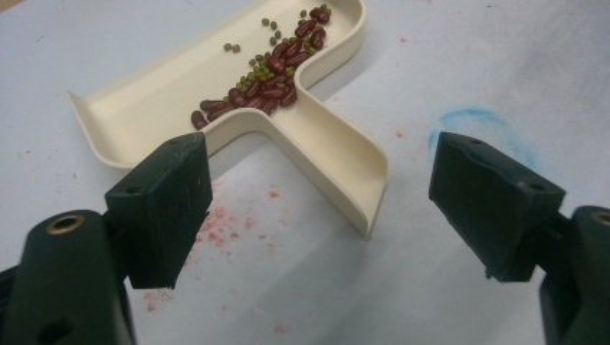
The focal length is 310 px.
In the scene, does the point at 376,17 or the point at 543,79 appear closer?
the point at 543,79

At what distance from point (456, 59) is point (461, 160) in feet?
0.373

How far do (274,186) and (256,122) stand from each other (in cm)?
3.6

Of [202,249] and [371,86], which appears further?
[371,86]

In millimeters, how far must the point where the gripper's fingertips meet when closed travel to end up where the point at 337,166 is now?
47

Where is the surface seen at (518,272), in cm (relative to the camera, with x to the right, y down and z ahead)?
(5.3, 2.5, 7.6)

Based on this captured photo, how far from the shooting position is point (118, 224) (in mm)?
71

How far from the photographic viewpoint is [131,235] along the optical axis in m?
0.071

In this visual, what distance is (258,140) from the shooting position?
6.63 inches

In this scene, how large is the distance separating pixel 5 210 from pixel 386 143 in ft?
0.683

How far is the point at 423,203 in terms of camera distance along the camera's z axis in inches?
5.42

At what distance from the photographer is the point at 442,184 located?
0.329 ft

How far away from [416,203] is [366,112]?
0.057 metres

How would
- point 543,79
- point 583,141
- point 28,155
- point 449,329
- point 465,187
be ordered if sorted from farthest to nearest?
point 28,155
point 543,79
point 583,141
point 449,329
point 465,187

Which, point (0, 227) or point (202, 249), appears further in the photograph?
point (0, 227)

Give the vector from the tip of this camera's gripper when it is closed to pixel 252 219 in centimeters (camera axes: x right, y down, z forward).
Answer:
(-2.9, 2.6, 3.8)

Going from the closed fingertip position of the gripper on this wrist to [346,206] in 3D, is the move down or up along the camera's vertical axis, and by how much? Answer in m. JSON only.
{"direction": "down", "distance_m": 0.019}

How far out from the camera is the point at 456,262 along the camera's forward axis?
124mm

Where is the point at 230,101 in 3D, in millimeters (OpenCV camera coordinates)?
(-43, -42, 182)

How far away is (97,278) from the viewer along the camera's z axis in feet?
0.176

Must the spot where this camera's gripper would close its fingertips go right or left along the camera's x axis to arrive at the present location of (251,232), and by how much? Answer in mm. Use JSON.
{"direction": "left", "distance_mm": 29}

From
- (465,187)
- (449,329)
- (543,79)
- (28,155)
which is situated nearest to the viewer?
(465,187)

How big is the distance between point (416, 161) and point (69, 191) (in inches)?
7.24

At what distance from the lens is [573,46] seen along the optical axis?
0.170m

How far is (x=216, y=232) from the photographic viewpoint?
0.145m

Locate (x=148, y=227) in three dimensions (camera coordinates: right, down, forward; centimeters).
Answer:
(-3.6, 1.3, 7.1)
